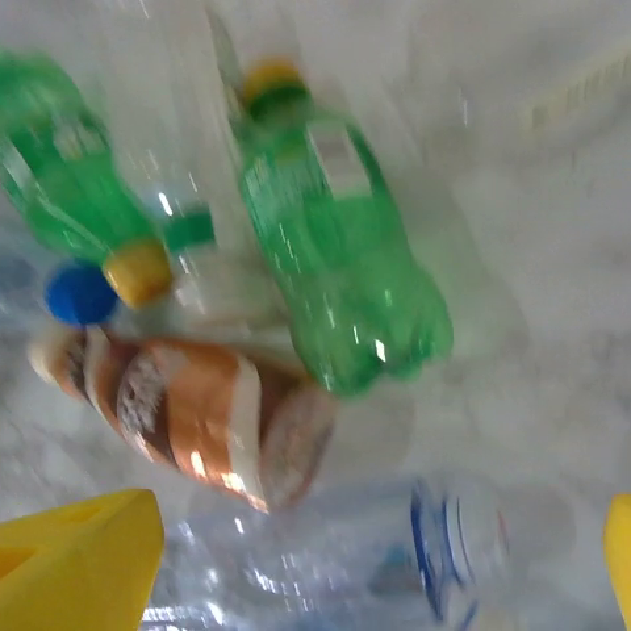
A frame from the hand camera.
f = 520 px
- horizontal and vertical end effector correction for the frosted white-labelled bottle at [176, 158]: Left: 9 centimeters, up: 4 centimeters
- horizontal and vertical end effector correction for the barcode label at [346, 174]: Left: 2 centimeters, up: 4 centimeters
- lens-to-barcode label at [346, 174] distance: 20 centimeters
